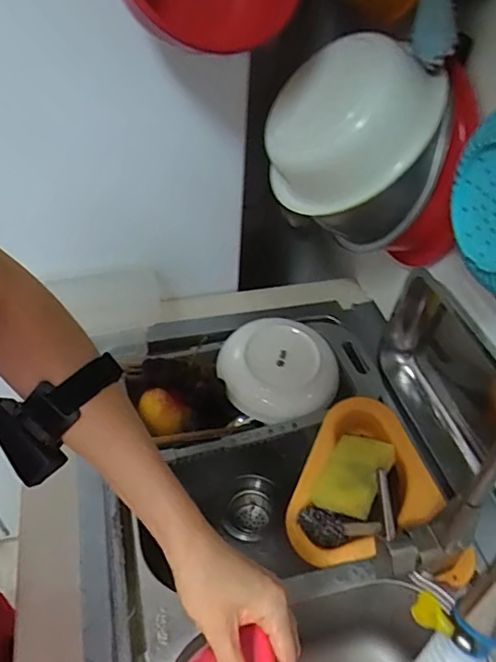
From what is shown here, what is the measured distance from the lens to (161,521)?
37.3cm

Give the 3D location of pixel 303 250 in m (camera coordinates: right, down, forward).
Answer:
(0.158, -0.229, 1.475)

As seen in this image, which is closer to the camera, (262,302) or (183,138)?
(183,138)

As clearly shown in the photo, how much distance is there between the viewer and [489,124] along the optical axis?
476mm

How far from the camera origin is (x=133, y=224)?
0.871 metres

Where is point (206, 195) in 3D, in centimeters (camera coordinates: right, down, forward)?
(-6.5, -21.4, 82.5)

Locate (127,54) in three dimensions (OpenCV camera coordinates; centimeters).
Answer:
(-15.6, -35.8, 67.4)

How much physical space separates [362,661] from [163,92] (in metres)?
0.803

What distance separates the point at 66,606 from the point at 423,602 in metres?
0.407

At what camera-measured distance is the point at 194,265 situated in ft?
2.978

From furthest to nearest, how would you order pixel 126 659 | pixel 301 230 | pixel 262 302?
pixel 301 230, pixel 262 302, pixel 126 659

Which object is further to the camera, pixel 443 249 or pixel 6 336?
pixel 443 249

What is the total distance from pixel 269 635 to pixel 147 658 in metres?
0.248

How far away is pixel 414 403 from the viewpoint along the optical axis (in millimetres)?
820

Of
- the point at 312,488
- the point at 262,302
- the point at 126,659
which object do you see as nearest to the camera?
the point at 126,659

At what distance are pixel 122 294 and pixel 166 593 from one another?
0.521 meters

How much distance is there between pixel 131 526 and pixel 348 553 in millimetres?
273

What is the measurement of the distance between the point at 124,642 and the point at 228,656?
0.232 metres

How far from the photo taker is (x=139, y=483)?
0.376 meters

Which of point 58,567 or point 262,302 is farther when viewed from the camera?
point 262,302

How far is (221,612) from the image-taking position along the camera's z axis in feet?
1.180

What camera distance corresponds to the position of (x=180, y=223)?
2.804 ft

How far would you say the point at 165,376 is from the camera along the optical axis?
0.785 m
